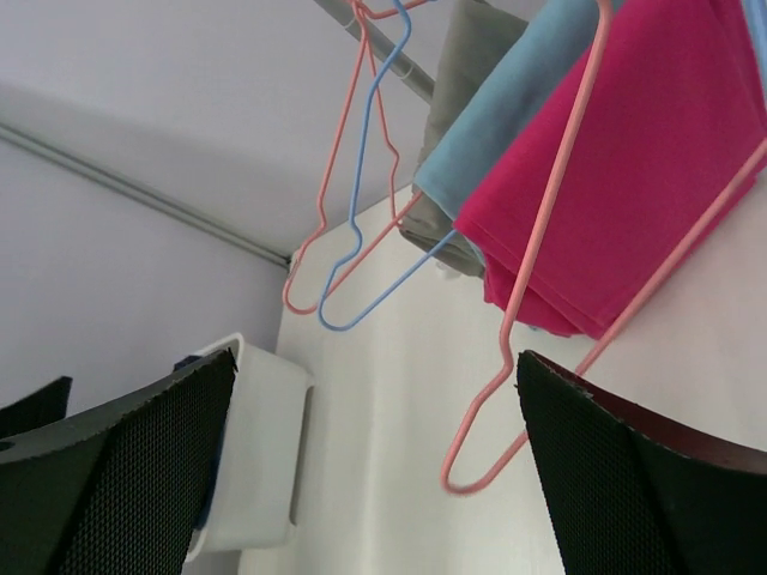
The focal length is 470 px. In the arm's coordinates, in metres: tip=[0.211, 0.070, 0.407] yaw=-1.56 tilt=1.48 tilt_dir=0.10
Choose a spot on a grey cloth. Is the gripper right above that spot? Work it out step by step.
Grey cloth: pixel (483, 32)
Going straight down, the gripper lands at: (716, 499)
Offset right in the picture ≈ -0.003 m
Offset up in the picture ≈ 0.388 m
Picture right, in the arm's axes = (cos(yaw), sin(yaw)) = (cos(-1.56), sin(-1.56)) = (0.011, -1.000)
Picture up, in the arm's axes = (-sin(yaw), cos(yaw)) = (1.000, 0.011)
Move = offset right × picture right + offset up × picture up = -0.003 × (0.011, -1.000) + 0.388 × (1.000, 0.011) = (0.388, 0.007) m
Goal = tip + move = (0.211, 0.070) + (0.388, 0.007) = (0.599, 0.077) m
Distance to move = √(0.388² + 0.007²) = 0.388 m
Lined up (within 0.02 m)? 0.388 ≥ 0.02, so no
